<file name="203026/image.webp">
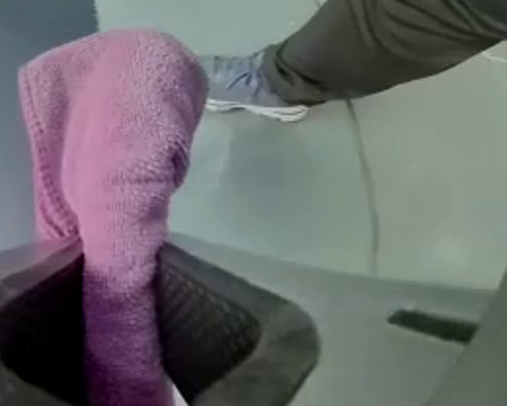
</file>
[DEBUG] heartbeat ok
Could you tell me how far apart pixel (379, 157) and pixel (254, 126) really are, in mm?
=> 300
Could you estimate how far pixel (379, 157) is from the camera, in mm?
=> 715
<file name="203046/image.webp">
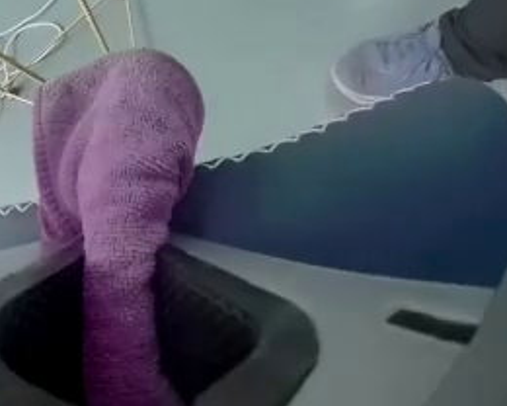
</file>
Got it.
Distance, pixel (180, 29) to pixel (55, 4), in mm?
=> 408
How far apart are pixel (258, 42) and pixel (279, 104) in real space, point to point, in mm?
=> 141
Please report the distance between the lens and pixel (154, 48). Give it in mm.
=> 551
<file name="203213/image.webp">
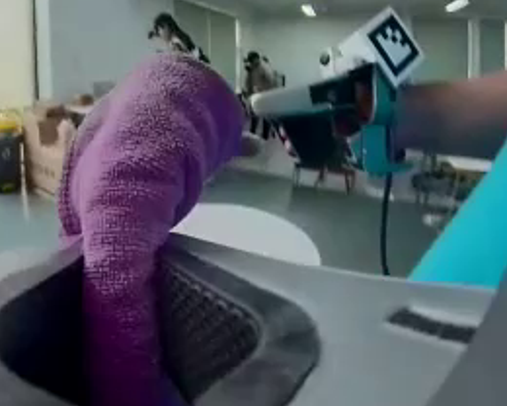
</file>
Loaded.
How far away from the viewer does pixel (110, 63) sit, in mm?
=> 2750
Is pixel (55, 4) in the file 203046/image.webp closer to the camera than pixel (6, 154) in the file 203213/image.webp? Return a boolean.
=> True
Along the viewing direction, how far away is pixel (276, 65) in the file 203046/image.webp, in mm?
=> 560
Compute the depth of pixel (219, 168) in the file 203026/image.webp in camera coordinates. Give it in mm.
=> 589
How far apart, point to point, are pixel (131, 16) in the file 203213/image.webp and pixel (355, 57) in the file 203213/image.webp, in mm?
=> 3544
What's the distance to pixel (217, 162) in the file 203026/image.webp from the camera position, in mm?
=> 589
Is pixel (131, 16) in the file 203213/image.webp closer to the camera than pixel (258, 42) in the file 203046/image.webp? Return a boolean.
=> False
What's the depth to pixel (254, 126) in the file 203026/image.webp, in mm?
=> 625
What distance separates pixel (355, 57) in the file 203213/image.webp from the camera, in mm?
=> 321
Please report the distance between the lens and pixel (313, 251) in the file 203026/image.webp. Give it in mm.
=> 626
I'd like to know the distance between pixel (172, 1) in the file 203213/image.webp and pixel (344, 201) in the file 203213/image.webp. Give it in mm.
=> 3432
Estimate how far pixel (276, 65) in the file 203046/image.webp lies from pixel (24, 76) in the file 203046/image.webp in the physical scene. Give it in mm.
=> 610
